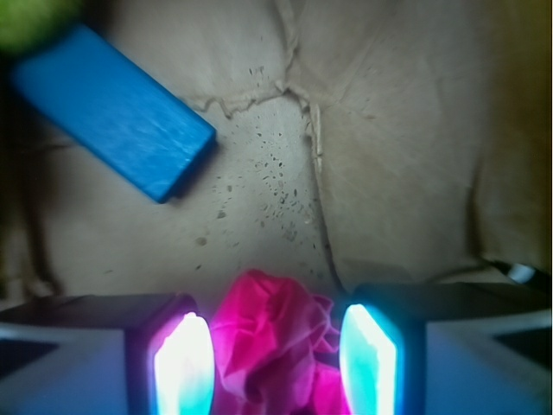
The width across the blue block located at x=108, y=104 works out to 2.9 centimetres.
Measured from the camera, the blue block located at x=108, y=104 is 8.4 centimetres away.
